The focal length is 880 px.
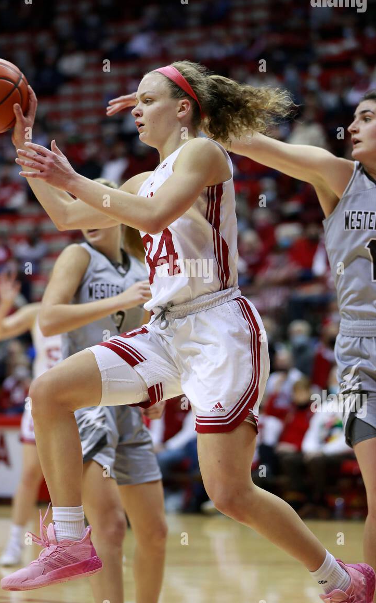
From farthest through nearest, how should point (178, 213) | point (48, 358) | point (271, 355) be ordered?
point (271, 355) → point (48, 358) → point (178, 213)

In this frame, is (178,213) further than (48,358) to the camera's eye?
No

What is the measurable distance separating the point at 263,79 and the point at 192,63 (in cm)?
1098

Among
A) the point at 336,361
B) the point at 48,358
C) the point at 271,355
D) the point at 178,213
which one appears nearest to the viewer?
the point at 178,213

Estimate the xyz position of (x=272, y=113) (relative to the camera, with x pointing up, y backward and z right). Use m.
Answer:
(0.78, -3.68, 0.35)

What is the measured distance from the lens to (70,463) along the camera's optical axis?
322cm

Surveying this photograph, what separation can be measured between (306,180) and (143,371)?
4.45ft

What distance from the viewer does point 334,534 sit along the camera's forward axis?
25.7 ft

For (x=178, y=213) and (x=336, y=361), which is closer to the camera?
(x=178, y=213)

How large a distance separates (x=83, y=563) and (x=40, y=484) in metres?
6.85

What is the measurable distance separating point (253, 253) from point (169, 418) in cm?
300

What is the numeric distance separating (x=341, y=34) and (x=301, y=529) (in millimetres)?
12539

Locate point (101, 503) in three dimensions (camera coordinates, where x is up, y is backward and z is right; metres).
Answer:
(-0.90, -3.95, -0.39)

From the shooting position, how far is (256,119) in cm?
360

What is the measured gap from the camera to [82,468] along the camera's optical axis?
339 centimetres

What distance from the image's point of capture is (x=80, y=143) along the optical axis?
1615 centimetres

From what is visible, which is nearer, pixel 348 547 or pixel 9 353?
pixel 348 547

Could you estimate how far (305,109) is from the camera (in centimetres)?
1331

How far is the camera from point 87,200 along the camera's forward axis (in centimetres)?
317

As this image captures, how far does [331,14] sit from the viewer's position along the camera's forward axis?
14620 mm

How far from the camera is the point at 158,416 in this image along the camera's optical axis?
4341 mm

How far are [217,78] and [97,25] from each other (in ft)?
48.0

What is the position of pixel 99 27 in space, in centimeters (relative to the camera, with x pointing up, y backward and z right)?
(540, -1738, -176)
